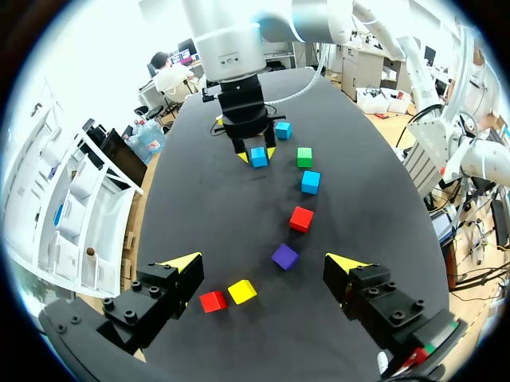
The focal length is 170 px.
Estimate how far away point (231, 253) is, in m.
0.282
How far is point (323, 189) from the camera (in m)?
0.314
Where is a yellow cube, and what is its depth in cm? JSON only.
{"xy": [241, 291], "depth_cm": 21.9}
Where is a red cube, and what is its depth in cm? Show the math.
Position in the image: (301, 219)
Endpoints: (297, 230), (305, 208)
Size in pixels = sqrt((305 - 297)^2 + (230 - 208)^2) = 23 px
True size ≈ 3.8 cm
Distance from the camera = focal length * true size / size in pixels = 170 * 3.8 / 23 = 28.1 cm
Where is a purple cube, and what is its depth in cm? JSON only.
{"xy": [284, 256], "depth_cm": 23.6}
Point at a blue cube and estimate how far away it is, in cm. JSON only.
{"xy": [310, 182], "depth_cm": 29.3}
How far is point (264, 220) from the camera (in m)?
0.305
